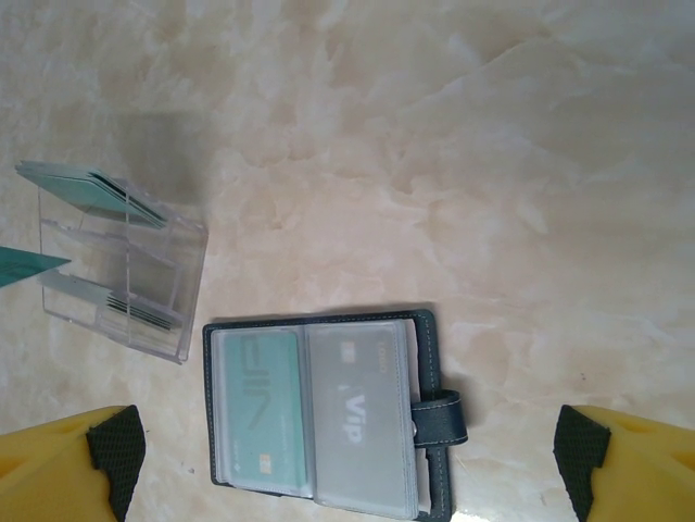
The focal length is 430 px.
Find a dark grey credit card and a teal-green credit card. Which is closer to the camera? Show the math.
Dark grey credit card: at (361, 388), depth: about 22.2 cm
Teal-green credit card: at (262, 408), depth: about 25.2 cm
Comparison: 22.2 < 25.2
Answer: dark grey credit card
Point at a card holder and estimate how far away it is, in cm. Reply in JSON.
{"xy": [331, 412], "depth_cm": 23.0}
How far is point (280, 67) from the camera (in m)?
0.277
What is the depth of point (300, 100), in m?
0.268
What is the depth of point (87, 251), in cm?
36.6
